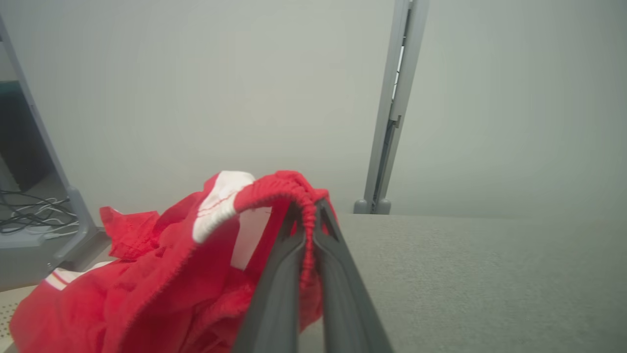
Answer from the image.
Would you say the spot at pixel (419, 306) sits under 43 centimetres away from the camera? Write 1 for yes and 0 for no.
1
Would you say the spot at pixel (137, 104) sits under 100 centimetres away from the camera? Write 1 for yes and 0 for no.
1
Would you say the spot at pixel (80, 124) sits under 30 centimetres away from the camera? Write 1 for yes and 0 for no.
0
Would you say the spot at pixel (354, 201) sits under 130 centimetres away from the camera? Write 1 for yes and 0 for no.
1
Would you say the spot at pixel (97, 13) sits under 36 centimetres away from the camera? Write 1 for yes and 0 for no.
0
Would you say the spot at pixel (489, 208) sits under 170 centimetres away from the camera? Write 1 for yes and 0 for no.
1
